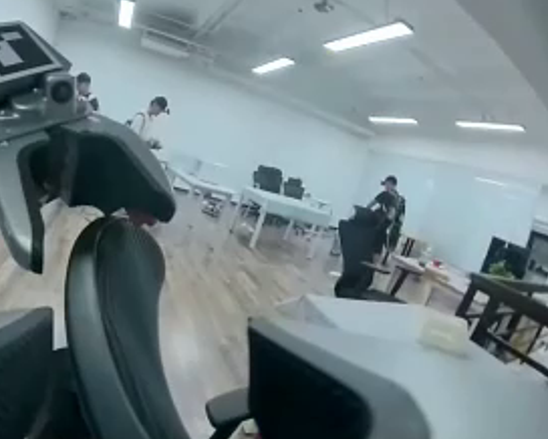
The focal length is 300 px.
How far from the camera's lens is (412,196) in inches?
294.60

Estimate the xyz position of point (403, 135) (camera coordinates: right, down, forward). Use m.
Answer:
(3.348, -1.975, 7.855)

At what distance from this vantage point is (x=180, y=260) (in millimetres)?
3421

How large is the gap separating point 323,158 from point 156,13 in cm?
505.6

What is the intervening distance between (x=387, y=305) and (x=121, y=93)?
5.946 m

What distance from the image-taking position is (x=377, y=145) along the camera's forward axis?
821.2 centimetres

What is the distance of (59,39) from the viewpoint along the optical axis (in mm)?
4466

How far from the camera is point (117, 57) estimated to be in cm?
512.1

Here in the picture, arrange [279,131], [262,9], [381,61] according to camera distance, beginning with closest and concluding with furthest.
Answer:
[262,9]
[381,61]
[279,131]

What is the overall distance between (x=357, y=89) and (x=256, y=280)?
5.984 meters

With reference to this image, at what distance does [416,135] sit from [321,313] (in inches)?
291.75

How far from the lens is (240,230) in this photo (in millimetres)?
5733

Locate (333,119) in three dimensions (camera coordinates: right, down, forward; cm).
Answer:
(151.8, -235.0, 750.4)

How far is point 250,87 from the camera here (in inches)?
255.01

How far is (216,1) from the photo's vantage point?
4413 millimetres

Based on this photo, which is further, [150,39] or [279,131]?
[279,131]

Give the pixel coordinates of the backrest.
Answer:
(127, 405)

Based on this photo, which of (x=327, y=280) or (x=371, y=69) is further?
(x=371, y=69)
